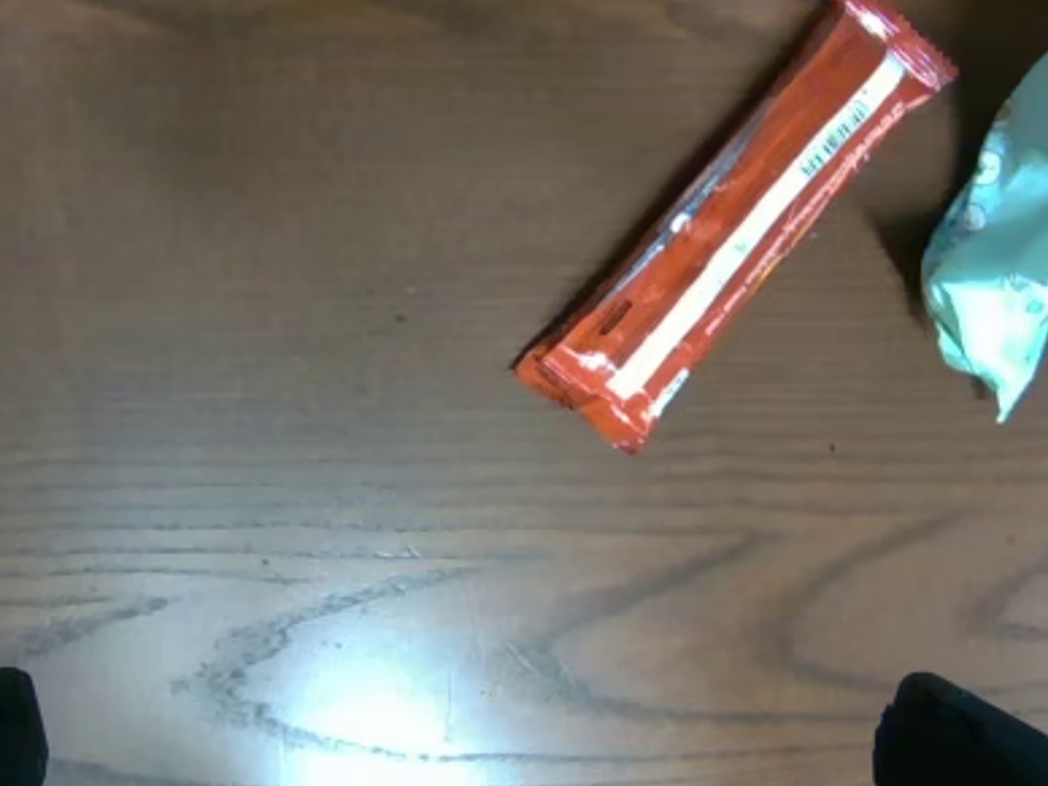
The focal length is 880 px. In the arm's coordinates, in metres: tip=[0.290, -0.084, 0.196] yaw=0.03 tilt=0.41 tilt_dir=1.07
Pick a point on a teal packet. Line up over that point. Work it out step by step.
Teal packet: at (1027, 236)
Going straight down, the gripper lands at: (320, 448)
Gap right in the image ≈ 0.243 m
Gap up in the image ≈ 0.075 m
Image right, in the arm's axes = (cos(yaw), sin(yaw)) = (cos(0.03), sin(0.03)) = (1.000, 0.030)
Image up, in the arm's axes = (-sin(yaw), cos(yaw)) = (-0.030, 1.000)
Move = gap right * image right + gap up * image up = 0.243 * (1.000, 0.030) + 0.075 * (-0.030, 1.000) = (0.241, 0.082) m
Goal = tip + move = (0.290, -0.084) + (0.241, 0.082) = (0.531, -0.002) m
Distance to move = sqrt(0.241^2 + 0.082^2) = 0.255 m
Already lined up (within 0.02 m)? 0.255 >= 0.02, so no
